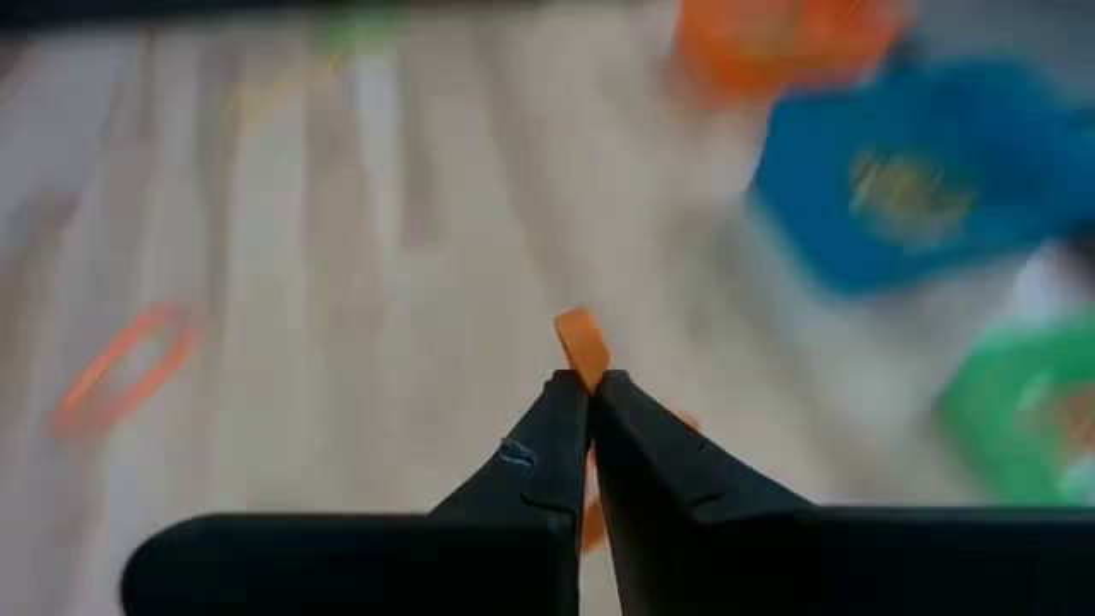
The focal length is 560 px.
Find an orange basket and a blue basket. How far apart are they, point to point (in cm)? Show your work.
Orange basket: pixel (758, 45), depth ≈ 40.1 cm
Blue basket: pixel (926, 171), depth ≈ 39.2 cm
Gap in the image plane ≈ 14.9 cm
Depth gap = 40.1 − 39.2 = 0.9 cm
Straight-line distance = √(gap in the image plane² + depth gap²) = √(14.9² + 0.9²) = 14.9 cm
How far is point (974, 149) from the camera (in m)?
0.39
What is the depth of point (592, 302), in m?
0.32
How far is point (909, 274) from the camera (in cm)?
32.5
